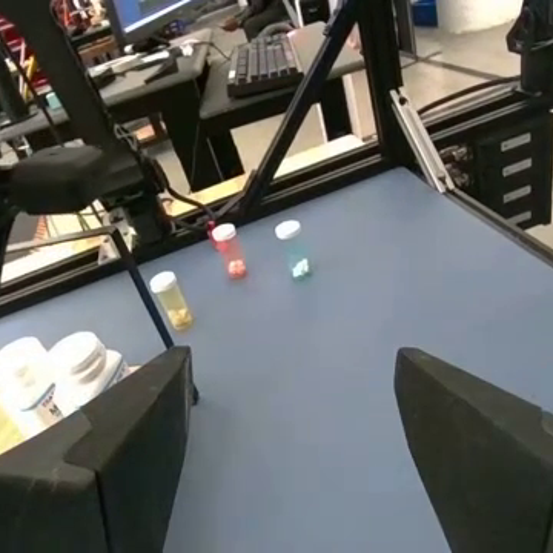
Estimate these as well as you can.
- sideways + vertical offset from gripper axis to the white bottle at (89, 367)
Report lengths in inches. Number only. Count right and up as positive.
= -4.6, -4.3
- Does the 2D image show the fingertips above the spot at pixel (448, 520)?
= yes
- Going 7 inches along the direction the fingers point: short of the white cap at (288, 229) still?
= yes
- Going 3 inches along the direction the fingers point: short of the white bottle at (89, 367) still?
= yes
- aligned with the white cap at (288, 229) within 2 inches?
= no
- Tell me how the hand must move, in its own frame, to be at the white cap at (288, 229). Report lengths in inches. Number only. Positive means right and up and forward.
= 1.1, -3.0, 16.7
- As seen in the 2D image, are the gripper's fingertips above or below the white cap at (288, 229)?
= below
